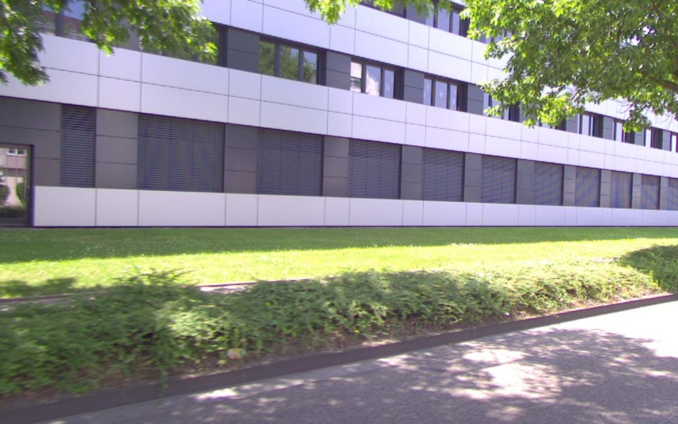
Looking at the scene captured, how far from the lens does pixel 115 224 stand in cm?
1803

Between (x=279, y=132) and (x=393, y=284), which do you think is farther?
(x=279, y=132)

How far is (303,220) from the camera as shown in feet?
71.5

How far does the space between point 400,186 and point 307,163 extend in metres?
4.64

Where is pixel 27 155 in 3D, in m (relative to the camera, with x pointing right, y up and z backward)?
(-8.45, 1.48, -17.10)

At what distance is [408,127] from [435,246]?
9565 mm

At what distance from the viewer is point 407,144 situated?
81.6 ft

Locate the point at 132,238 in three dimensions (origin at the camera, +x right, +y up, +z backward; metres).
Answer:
(-5.01, -0.63, -15.08)

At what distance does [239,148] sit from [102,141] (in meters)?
4.25

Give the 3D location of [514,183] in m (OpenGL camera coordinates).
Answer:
(8.93, 1.42, -29.37)

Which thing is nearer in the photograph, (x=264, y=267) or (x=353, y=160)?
(x=264, y=267)

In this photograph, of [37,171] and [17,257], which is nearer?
[17,257]

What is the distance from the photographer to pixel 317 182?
73.6ft

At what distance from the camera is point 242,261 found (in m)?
12.0

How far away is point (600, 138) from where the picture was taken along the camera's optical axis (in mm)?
33374

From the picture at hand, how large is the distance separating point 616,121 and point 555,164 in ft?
24.1

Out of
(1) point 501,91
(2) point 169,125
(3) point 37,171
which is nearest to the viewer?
(1) point 501,91

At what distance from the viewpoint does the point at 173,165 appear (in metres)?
19.3

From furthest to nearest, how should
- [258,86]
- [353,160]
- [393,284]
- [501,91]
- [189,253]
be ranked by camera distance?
1. [353,160]
2. [258,86]
3. [501,91]
4. [189,253]
5. [393,284]

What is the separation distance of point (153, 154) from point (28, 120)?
3413mm

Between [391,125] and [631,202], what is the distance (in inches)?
817

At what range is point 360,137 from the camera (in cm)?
2310

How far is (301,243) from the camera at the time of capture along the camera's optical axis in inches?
603
